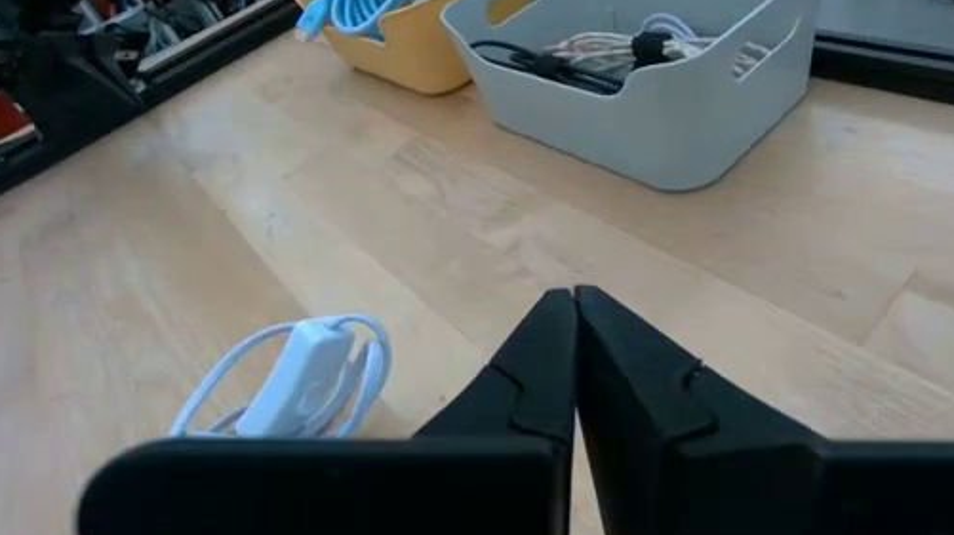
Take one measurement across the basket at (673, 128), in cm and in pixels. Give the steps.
True size: about 19.6 cm
Edges: (460, 51), (808, 65)
Size in pixels = sqrt((808 - 460)^2 + (65 - 51)^2) = 348 px
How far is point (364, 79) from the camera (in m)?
0.555
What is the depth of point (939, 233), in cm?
25.6
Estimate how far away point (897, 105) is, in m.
0.323
